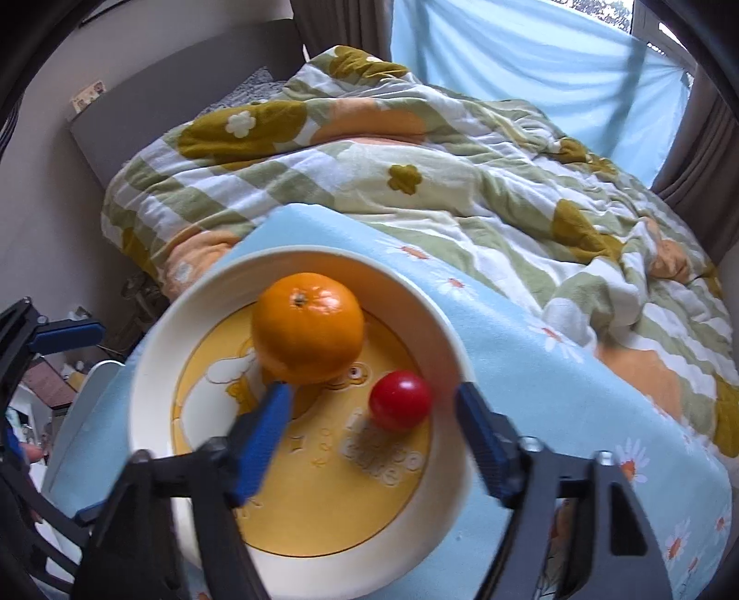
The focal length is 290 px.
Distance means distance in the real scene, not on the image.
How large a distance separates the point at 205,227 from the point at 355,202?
31.9 cm

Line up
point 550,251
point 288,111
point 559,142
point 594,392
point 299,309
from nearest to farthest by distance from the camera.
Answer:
point 299,309 < point 594,392 < point 550,251 < point 288,111 < point 559,142

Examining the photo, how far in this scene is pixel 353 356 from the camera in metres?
0.14

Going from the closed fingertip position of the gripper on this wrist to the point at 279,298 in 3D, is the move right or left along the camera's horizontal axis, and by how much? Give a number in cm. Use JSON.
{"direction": "left", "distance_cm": 4.4}

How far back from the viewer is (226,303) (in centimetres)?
17.5

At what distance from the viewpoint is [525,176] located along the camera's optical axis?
48.4 centimetres

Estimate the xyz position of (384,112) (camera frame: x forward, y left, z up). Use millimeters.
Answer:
(526, -30, 462)

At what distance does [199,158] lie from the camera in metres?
0.53

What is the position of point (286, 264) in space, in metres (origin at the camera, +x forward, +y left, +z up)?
(0.170, 0.053, 0.032)

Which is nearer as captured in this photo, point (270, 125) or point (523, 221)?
point (523, 221)

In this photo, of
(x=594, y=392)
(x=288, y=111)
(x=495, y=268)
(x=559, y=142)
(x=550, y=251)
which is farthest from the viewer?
(x=559, y=142)

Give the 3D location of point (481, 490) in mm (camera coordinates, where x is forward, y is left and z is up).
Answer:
(128, -62, -99)

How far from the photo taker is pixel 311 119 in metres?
0.53

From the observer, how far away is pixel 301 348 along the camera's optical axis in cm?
12.3

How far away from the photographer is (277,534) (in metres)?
0.11

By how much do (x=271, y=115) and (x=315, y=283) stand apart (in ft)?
2.08

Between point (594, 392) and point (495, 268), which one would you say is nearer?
point (594, 392)

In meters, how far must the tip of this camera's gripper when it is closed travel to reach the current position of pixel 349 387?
0.03

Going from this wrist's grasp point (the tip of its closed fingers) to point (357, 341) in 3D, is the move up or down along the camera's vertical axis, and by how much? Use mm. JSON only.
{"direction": "up", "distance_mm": 24}

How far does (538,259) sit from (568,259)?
65 millimetres

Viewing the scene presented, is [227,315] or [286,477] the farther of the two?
[227,315]

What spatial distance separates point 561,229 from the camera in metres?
0.43

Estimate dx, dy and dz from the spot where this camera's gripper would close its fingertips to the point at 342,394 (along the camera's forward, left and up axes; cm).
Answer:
(2.4, 1.7, -0.8)

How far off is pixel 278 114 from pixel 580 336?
0.73 metres

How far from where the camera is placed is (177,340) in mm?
157

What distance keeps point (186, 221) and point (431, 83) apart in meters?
1.20

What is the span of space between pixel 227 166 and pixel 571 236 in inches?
30.06
